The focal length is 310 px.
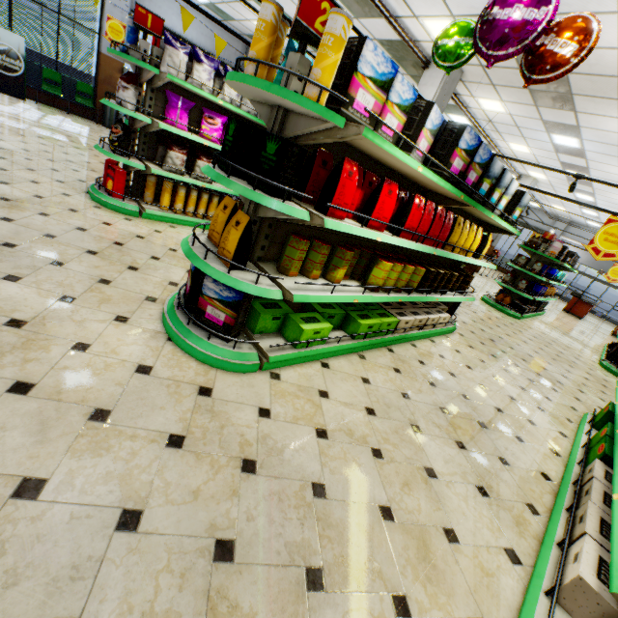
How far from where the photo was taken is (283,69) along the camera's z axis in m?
1.73

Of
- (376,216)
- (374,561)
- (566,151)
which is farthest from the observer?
(566,151)

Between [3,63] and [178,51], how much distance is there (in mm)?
9809

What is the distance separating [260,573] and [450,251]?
3.61 metres

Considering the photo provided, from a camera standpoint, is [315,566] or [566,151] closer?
[315,566]

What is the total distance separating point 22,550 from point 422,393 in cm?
313

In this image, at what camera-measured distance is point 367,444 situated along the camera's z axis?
7.63 ft

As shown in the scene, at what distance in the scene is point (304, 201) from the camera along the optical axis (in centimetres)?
242

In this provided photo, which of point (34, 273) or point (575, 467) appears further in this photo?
point (575, 467)

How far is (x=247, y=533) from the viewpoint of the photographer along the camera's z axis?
150cm

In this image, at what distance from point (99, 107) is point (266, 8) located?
43.0ft

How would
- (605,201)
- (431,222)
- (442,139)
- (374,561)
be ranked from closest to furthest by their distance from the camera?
(374,561) → (442,139) → (431,222) → (605,201)

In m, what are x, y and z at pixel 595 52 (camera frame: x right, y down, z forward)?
(4.86, -4.36, 5.25)

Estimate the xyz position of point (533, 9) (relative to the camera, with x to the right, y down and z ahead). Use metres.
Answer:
(2.09, -2.79, 2.87)

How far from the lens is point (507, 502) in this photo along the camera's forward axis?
236 cm

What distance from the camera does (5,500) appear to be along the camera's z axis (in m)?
1.26

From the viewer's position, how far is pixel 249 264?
255 centimetres

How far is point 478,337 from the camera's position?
5.99m

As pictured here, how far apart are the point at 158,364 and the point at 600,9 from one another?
7.34 metres

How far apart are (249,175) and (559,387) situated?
6004mm

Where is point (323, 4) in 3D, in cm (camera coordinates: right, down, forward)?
(8, -182, 185)

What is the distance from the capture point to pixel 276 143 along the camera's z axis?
6.41ft
